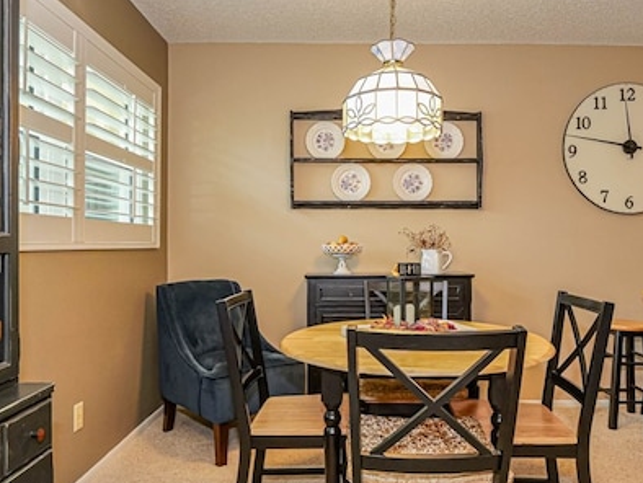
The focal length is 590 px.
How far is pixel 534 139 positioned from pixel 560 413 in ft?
6.25

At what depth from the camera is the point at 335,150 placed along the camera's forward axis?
4.15 m

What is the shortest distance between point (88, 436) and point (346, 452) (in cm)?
157

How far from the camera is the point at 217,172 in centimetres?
421

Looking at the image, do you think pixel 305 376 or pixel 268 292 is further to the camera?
pixel 268 292

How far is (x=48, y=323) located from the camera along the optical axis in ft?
8.39

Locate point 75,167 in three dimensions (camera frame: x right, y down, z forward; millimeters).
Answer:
(-1132, -345, 2813)

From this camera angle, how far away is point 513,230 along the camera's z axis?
414 centimetres

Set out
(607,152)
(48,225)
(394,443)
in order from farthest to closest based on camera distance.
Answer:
1. (607,152)
2. (48,225)
3. (394,443)

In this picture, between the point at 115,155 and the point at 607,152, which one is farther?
the point at 607,152

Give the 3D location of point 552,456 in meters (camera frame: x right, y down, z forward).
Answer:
(0.82, 0.76, 2.07)

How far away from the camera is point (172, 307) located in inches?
138

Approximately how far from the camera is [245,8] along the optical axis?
11.7 feet

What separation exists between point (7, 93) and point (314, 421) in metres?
1.53

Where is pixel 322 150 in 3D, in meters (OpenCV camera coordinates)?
(0.01, -0.64, 4.16)

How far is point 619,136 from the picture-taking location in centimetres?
408

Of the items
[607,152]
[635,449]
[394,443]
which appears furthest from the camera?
[607,152]

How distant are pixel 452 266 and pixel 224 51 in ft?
7.28

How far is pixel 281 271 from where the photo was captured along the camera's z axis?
4.21 metres

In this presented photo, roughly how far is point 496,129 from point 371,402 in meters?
2.65

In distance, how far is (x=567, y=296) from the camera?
253 centimetres

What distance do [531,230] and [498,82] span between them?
1088 millimetres

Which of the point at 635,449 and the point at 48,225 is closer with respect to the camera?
the point at 48,225
